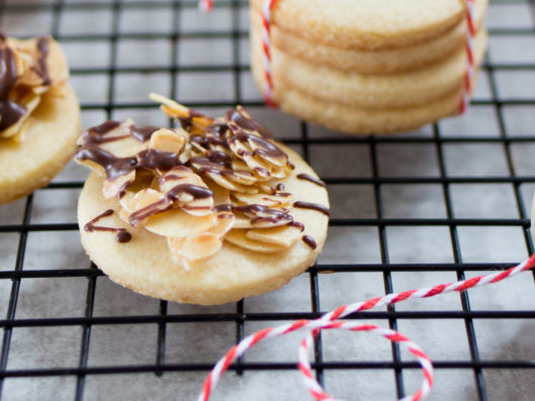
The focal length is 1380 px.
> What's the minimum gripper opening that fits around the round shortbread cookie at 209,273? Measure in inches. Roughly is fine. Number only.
2
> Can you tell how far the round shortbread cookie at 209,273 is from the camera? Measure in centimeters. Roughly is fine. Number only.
30
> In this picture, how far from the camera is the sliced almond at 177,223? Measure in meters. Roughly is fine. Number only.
0.30
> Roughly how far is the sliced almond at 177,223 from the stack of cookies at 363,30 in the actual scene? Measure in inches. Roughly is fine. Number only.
3
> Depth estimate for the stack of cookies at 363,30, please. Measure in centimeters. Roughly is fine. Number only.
33
